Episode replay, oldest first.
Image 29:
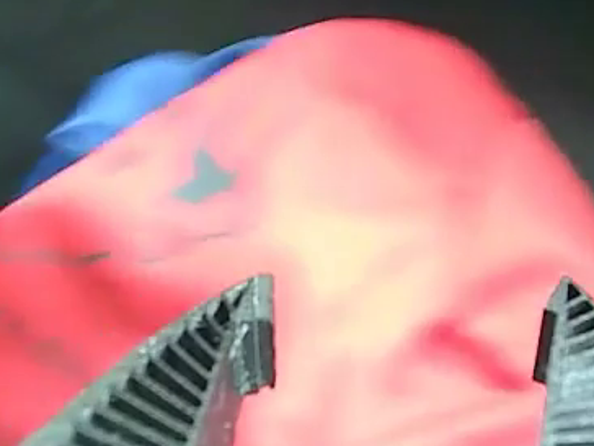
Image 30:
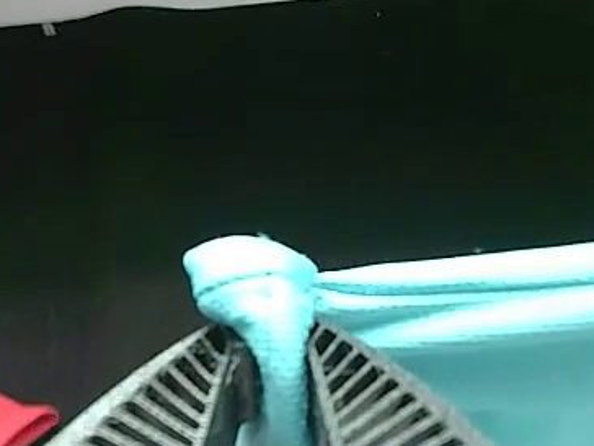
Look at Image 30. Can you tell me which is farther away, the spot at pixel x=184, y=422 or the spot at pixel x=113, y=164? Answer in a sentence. That's the spot at pixel x=113, y=164.
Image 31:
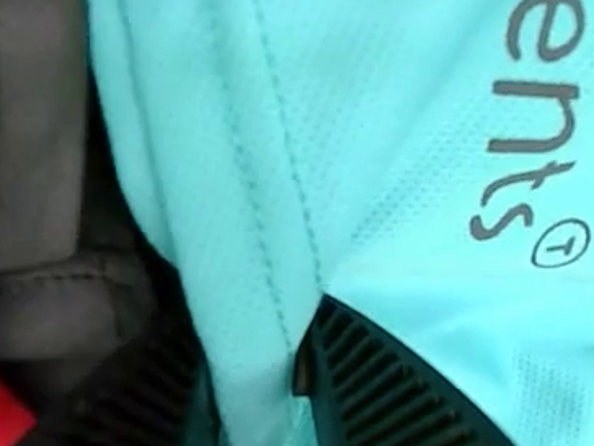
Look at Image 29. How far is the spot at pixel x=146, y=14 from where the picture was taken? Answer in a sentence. The spot at pixel x=146, y=14 sits about 421 mm away.
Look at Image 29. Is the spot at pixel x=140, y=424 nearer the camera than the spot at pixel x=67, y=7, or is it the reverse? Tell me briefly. the spot at pixel x=140, y=424
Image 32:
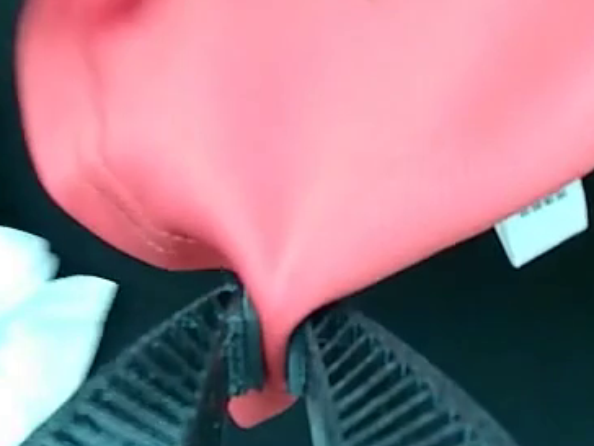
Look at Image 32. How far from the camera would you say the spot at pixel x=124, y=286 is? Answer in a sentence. It's roughly 286 mm from the lens.
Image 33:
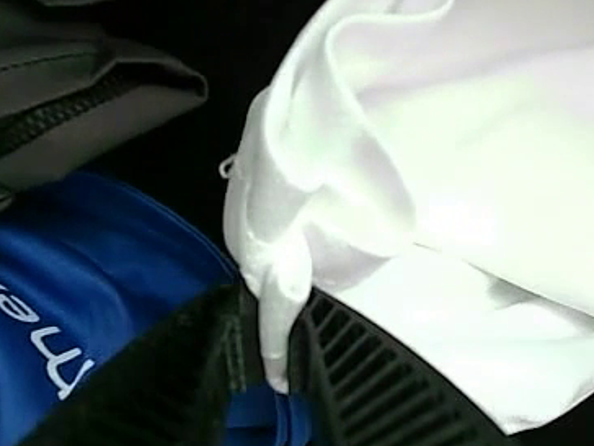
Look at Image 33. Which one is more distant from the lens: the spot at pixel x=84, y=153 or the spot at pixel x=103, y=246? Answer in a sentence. The spot at pixel x=103, y=246 sits farther back.
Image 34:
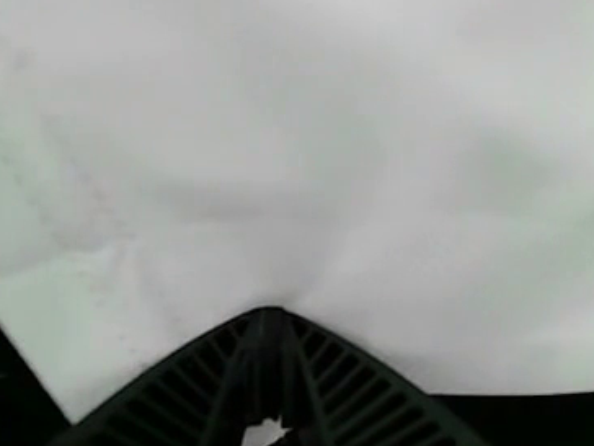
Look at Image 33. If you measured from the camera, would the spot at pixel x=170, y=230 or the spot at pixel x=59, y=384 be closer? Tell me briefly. Closer: the spot at pixel x=59, y=384
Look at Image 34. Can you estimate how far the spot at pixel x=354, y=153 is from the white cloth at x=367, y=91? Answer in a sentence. That's roughly 11 mm.
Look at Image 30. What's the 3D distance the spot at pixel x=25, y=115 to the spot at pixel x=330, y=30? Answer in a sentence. My estimate is 181 mm.
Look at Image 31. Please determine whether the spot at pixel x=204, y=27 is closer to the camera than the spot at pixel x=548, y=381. Yes.
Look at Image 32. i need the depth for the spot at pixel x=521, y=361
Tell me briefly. 268 mm from the camera.
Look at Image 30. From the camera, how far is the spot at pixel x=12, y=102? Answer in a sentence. Its depth is about 432 mm.
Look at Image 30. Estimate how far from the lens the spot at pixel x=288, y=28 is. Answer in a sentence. The depth is 437 mm.
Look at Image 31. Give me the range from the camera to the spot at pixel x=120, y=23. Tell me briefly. Roughly 118 mm.
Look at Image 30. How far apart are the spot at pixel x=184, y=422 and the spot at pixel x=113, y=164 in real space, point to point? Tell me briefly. About 320 mm.
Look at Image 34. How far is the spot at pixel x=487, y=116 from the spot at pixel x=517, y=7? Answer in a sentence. The distance is about 18 mm.
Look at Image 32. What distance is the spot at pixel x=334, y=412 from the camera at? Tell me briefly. Approximately 101 mm.
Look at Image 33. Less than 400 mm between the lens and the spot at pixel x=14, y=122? Yes.
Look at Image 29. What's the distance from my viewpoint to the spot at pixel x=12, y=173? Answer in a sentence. I'd say 396 mm.
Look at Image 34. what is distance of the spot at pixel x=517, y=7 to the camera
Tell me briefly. Maybe 115 mm.
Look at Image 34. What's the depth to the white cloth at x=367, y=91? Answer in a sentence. That's 118 mm.
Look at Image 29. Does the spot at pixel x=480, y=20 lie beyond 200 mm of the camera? Yes.
